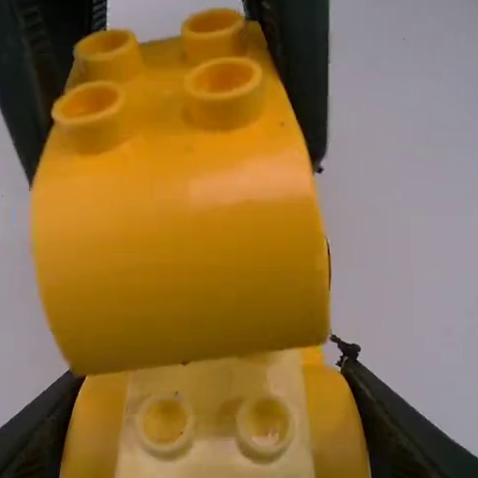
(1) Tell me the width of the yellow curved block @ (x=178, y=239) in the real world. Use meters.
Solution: 0.032 m
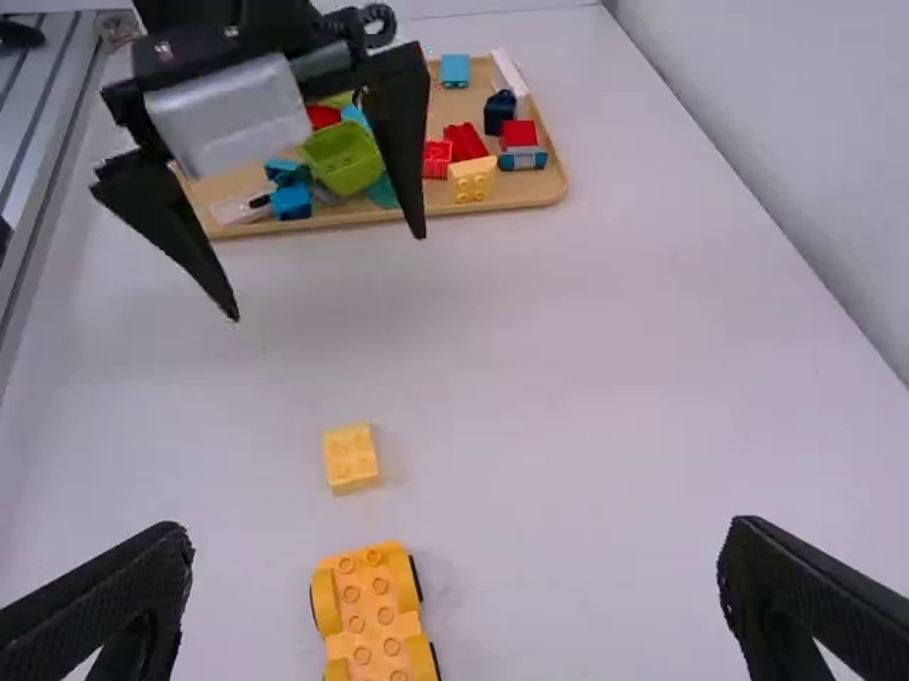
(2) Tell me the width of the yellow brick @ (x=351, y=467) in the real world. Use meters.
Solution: 0.032 m
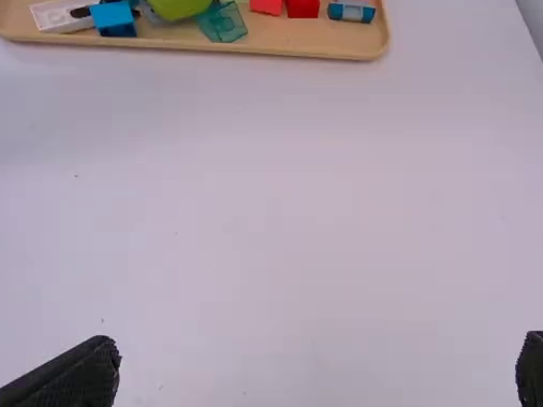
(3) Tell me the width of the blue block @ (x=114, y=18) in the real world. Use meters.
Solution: 0.033 m
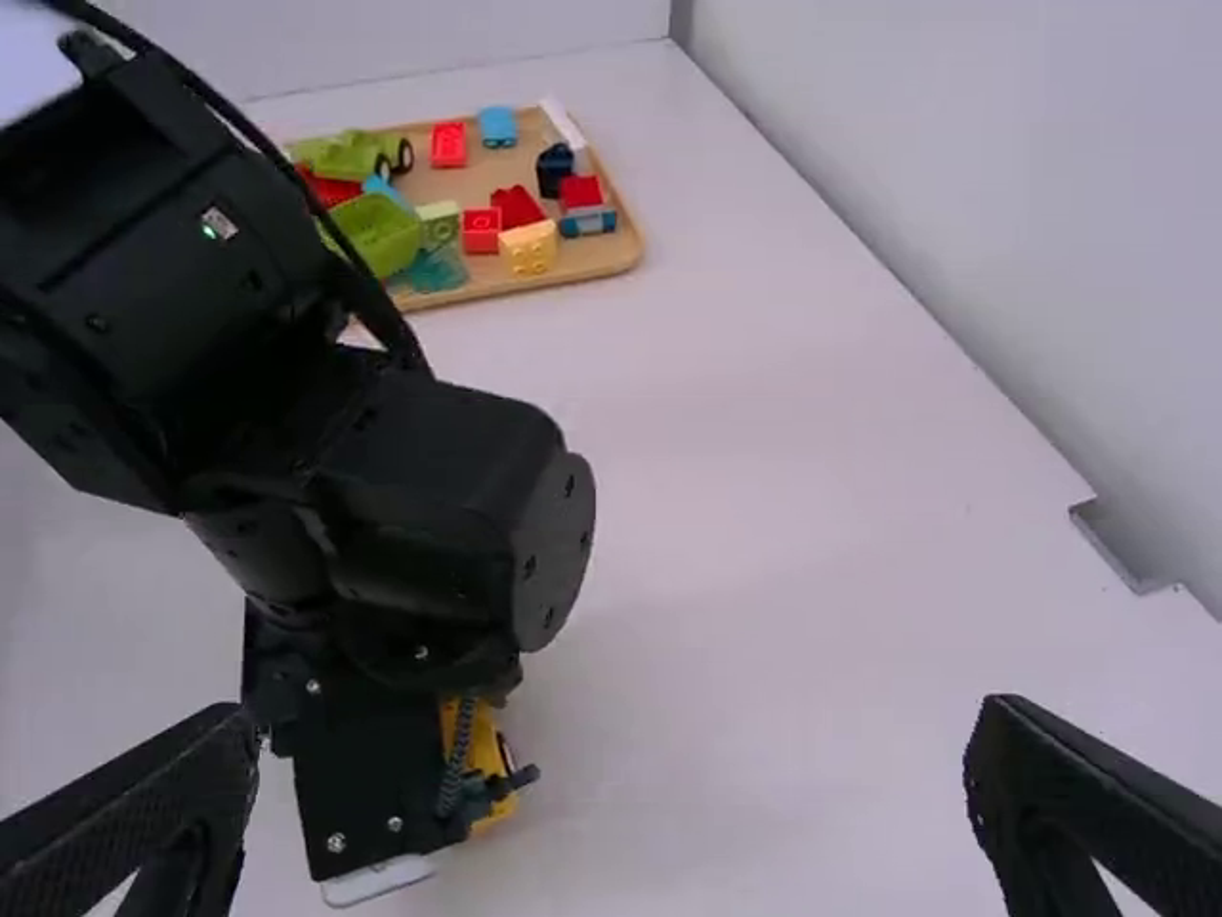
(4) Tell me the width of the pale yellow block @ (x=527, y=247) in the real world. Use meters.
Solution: 0.044 m
